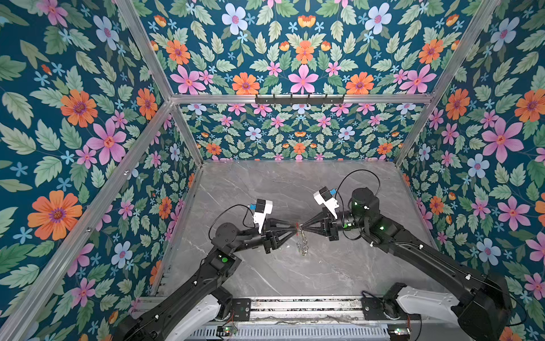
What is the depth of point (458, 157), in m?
0.839
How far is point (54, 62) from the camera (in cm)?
50.6
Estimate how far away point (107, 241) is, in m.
0.657
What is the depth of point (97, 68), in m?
0.614
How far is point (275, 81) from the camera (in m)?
0.902
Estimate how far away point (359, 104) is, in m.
0.994
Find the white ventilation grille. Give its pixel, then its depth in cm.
(199, 334), 71.5 cm
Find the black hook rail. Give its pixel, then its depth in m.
(326, 100), 0.938 m
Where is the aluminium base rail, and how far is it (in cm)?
(284, 309), 76.8 cm
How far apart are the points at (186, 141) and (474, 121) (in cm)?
128.7
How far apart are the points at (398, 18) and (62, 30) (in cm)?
99.5
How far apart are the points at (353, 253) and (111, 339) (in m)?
0.793
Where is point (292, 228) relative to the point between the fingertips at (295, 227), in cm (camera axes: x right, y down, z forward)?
-1.0, -0.1, -2.1
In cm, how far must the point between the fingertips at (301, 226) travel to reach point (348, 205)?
15.5
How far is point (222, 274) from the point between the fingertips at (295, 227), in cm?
23.7
